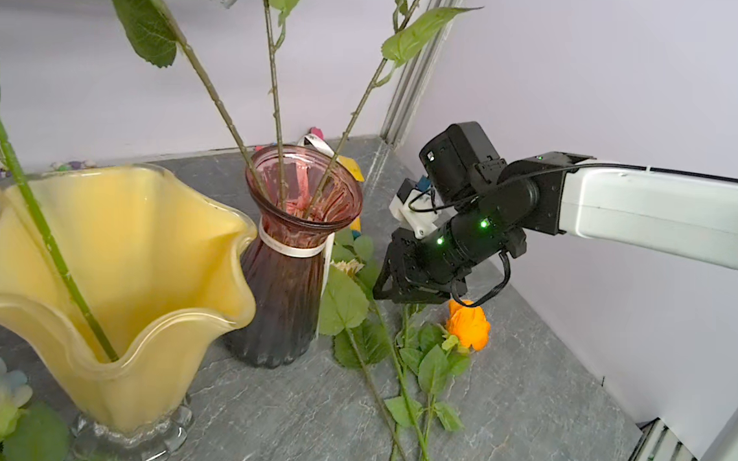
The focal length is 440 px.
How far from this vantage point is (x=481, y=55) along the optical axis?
2.484ft

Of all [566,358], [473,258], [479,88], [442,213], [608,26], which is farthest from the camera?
[479,88]

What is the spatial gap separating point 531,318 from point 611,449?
0.718 feet

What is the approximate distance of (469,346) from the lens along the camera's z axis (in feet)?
1.899

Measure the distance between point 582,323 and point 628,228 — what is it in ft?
1.448

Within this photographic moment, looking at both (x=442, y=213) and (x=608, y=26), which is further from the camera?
(x=608, y=26)

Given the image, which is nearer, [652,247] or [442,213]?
[652,247]

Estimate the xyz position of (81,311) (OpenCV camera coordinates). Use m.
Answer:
(-0.196, 0.055, 0.332)

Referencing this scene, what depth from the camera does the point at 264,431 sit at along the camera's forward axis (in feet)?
1.464

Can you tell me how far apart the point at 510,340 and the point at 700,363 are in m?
0.277

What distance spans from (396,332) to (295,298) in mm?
194

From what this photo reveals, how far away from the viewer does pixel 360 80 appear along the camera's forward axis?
83.4 cm

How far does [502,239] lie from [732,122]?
37.5 cm

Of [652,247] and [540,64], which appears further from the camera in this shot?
[540,64]

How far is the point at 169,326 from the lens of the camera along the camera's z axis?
0.824ft

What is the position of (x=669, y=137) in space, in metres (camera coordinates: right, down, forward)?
(0.413, -0.119, 0.561)

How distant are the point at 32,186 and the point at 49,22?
334mm

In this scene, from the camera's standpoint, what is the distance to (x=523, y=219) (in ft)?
1.197

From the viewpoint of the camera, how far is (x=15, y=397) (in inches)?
14.46

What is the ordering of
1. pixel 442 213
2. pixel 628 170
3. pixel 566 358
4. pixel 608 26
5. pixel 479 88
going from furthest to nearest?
1. pixel 479 88
2. pixel 566 358
3. pixel 608 26
4. pixel 442 213
5. pixel 628 170

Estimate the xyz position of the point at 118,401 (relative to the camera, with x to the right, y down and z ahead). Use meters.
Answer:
(-0.161, 0.107, 0.303)

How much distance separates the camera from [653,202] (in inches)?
11.49

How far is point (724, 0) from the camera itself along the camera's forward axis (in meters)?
0.501
